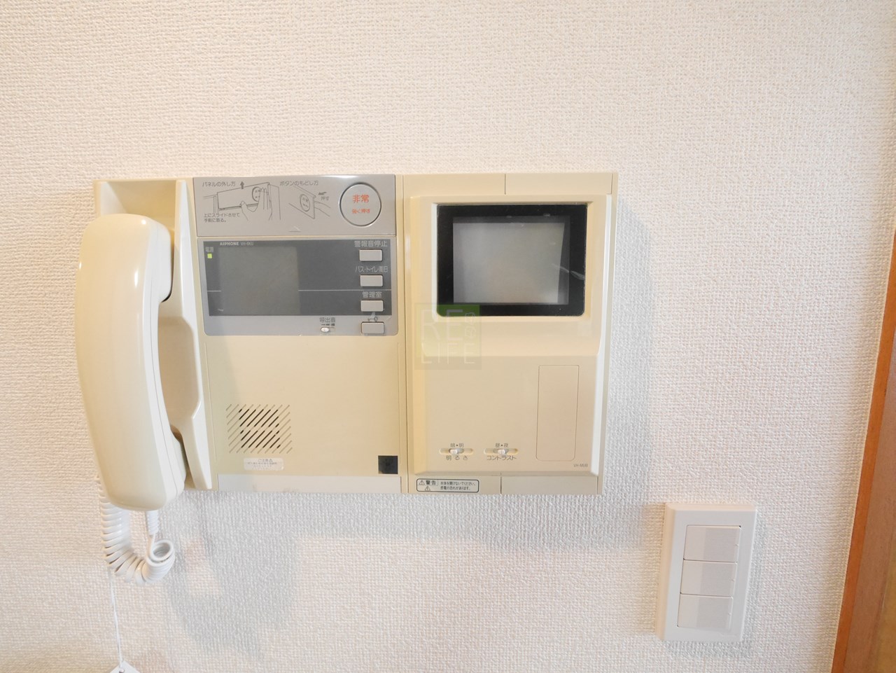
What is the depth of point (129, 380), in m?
0.216
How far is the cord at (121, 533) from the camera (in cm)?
27.2
